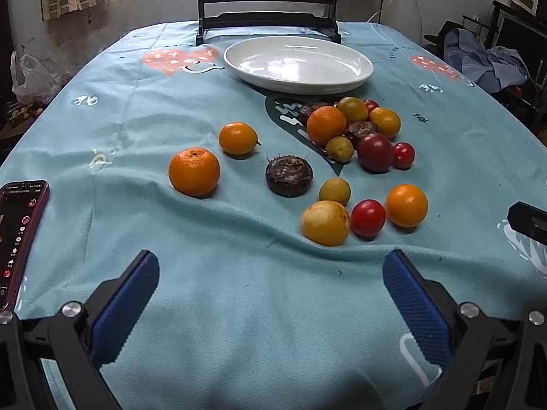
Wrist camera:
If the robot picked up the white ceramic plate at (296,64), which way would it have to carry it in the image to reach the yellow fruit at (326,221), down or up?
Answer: Down.
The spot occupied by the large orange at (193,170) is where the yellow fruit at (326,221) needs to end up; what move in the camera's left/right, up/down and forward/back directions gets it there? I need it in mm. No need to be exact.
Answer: Left: 104 millimetres; up: 36 millimetres; forward: 33 millimetres.
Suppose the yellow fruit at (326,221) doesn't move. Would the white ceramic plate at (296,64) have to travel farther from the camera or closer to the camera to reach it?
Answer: Closer.
